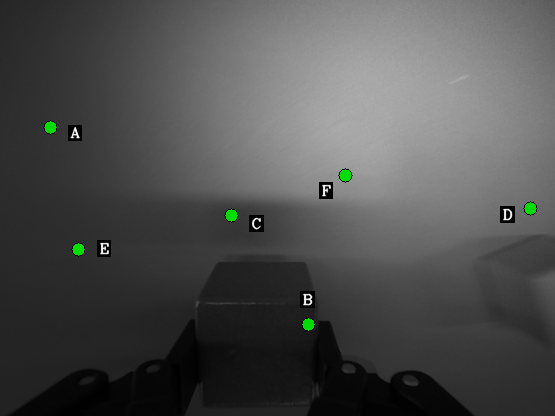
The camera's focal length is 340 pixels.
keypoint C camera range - 9in
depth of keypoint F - 9in
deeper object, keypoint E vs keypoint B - keypoint E
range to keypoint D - 10in
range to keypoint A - 9in
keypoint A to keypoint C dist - 5in
